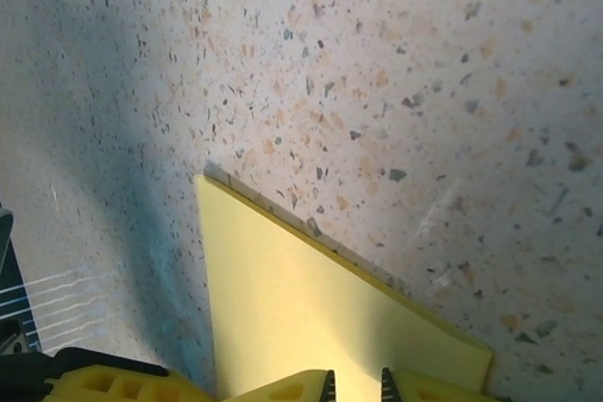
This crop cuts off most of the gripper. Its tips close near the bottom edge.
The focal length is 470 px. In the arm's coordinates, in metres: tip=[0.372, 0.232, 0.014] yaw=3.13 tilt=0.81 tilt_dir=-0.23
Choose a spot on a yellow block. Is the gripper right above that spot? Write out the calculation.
Yellow block: at (294, 308)
Going straight down, the gripper lands at: (381, 377)
Gap right in the picture ≈ -0.030 m
Gap up in the picture ≈ 0.005 m
Picture right, in the arm's axes = (cos(yaw), sin(yaw)) = (cos(3.13), sin(3.13)) = (-1.000, 0.012)
Picture up, in the arm's axes = (-sin(yaw), cos(yaw)) = (-0.012, -1.000)
Move = gap right × picture right + gap up × picture up = -0.030 × (-1.000, 0.012) + 0.005 × (-0.012, -1.000) = (0.030, -0.005) m
Goal = tip + move = (0.372, 0.232) + (0.030, -0.005) = (0.402, 0.227) m
Distance to move = √(0.030² + (-0.005)²) = 0.030 m
Lined up (within 0.02 m)? 0.030 ≥ 0.02, so no
